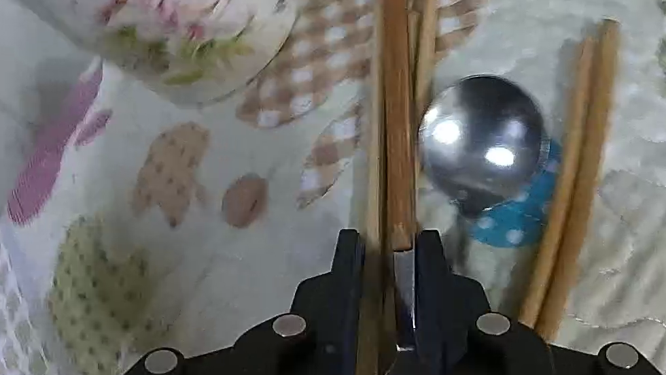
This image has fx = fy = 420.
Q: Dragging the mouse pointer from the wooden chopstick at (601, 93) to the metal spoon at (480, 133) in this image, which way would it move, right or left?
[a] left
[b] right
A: a
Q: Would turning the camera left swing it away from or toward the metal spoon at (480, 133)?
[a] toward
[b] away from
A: b
